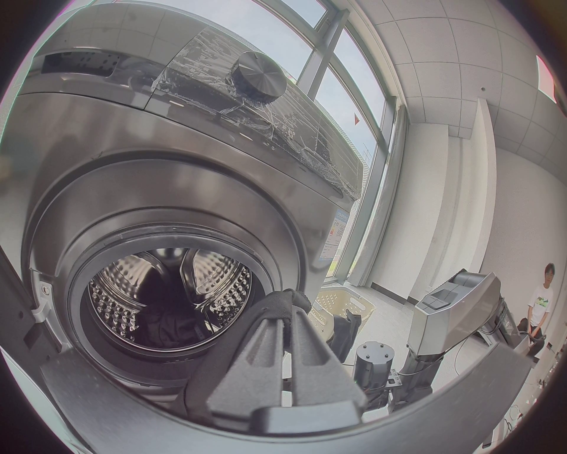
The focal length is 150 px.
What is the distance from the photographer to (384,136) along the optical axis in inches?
69.57

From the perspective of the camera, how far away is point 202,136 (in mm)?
115

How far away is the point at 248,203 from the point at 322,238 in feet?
0.534

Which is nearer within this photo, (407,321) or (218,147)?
(218,147)

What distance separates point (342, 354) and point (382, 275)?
185.8 cm

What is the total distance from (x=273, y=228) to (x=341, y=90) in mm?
1639

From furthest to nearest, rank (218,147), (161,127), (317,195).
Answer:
(317,195), (218,147), (161,127)

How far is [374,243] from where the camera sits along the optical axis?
1830 millimetres

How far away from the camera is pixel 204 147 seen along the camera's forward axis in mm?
121

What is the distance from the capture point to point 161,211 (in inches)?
4.75

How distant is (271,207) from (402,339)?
1.612 m

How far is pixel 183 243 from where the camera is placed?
0.138 m

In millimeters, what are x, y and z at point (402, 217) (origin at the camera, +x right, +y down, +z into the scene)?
(1681, -127, 1831)

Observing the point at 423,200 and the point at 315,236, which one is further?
the point at 423,200

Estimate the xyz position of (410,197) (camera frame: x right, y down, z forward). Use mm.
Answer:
(1813, -410, 1777)

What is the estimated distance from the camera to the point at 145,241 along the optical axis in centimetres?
11.3

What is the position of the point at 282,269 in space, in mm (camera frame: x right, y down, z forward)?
(-2, 71, 249)

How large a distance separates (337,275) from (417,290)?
128.2cm

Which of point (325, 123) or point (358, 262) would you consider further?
point (358, 262)

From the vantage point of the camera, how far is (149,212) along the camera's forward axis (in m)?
0.113

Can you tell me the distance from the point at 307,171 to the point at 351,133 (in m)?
1.527

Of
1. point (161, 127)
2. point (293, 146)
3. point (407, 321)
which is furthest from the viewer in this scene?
point (407, 321)

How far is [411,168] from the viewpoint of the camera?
178.5 cm
